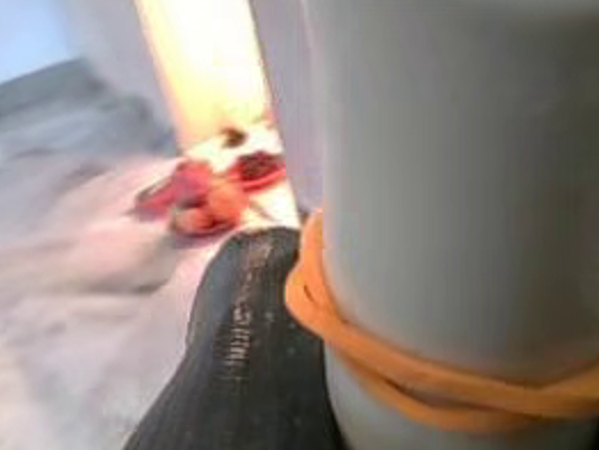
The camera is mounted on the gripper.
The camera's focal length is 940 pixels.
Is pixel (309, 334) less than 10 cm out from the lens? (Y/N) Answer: Y
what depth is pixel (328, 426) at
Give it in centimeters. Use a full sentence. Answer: From where the picture was taken, pixel (328, 426) is about 6.7 cm away.
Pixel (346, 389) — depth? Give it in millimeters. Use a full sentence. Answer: Relative to the camera, pixel (346, 389) sits at a depth of 64 mm.
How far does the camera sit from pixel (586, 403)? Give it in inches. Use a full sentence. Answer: Along the camera's viewing axis, pixel (586, 403) is 2.3 in out.
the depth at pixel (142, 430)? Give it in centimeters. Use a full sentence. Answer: From the viewpoint of this photo, pixel (142, 430) is 9.3 cm away.
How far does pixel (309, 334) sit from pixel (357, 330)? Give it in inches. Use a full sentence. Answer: A straight line from pixel (357, 330) to pixel (309, 334) would be 0.5 in long.
